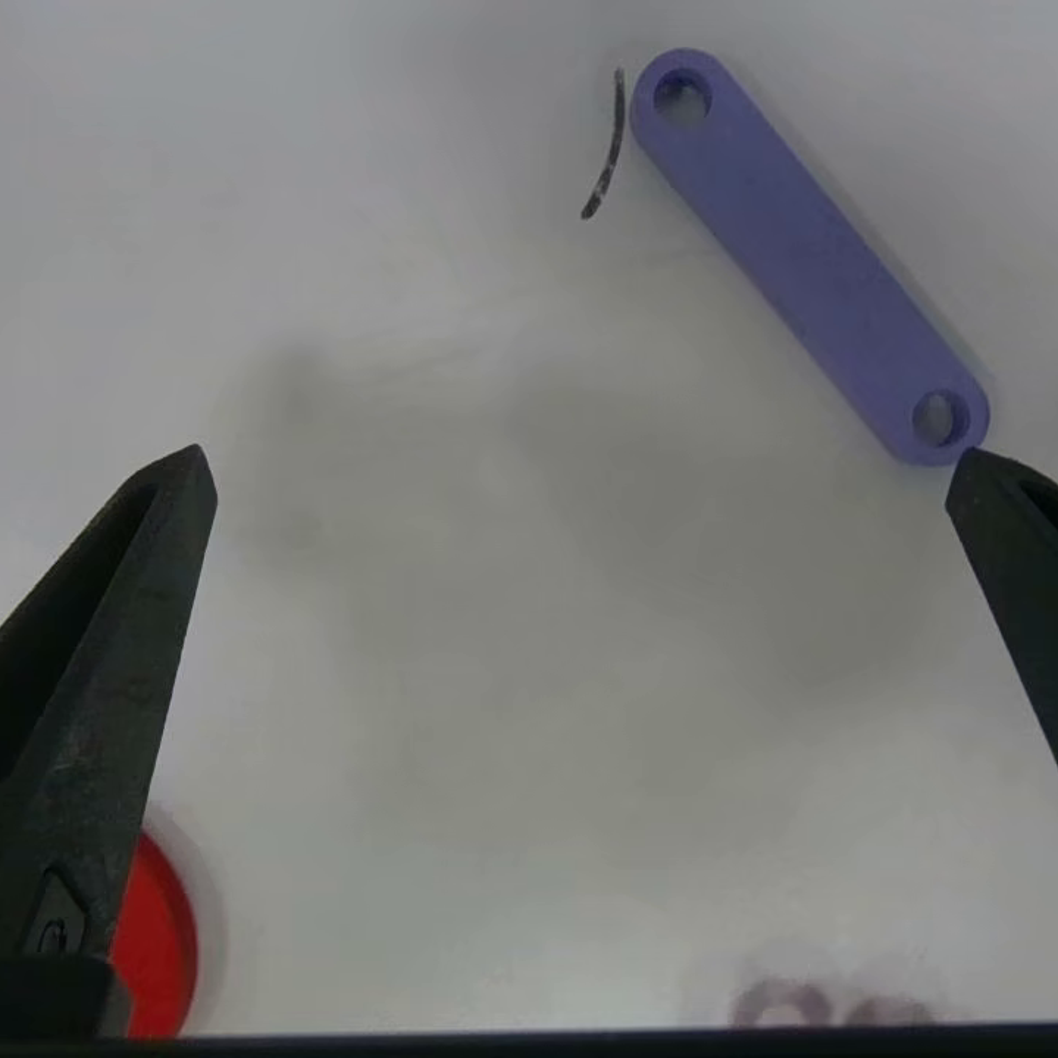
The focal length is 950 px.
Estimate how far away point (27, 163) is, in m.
0.175
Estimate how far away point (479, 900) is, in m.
0.180
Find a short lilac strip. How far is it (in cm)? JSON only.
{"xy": [807, 257], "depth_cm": 16.1}
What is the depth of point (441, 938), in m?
0.181
